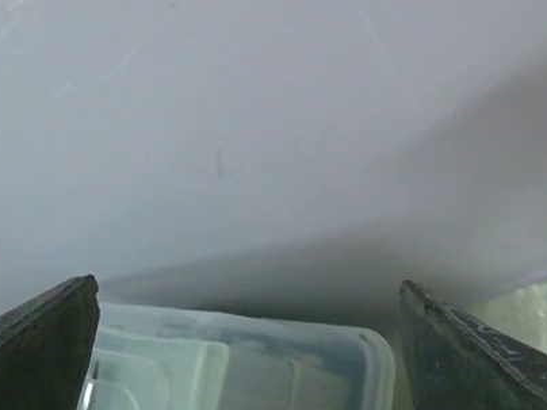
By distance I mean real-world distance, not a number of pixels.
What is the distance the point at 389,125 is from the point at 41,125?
15.1cm

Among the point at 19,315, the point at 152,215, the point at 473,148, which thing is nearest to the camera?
the point at 19,315

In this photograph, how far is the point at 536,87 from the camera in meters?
0.234

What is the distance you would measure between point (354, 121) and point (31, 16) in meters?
0.132

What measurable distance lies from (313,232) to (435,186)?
0.246 ft

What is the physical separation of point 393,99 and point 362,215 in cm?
9.2

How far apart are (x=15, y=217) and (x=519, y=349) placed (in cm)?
28.7

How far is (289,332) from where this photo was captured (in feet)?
0.938

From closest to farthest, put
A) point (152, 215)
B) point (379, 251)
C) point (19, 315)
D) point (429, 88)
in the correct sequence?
point (19, 315)
point (429, 88)
point (152, 215)
point (379, 251)

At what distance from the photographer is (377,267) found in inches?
14.49

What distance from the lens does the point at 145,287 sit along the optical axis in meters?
0.402

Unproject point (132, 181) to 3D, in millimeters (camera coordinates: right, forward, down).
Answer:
(-71, 292, -11)

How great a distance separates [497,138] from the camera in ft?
0.860

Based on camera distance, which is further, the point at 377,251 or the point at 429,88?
the point at 377,251

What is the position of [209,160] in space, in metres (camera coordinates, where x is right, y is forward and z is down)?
(-0.030, 0.278, -0.021)

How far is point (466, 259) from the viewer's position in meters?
0.357

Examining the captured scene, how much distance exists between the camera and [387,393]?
11.49 inches

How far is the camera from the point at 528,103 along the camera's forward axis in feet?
0.795

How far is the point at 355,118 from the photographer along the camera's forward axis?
251mm

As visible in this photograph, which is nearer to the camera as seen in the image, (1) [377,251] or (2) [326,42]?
(2) [326,42]

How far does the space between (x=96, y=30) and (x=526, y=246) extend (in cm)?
26.5

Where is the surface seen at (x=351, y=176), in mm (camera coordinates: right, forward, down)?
(38, 289, -14)
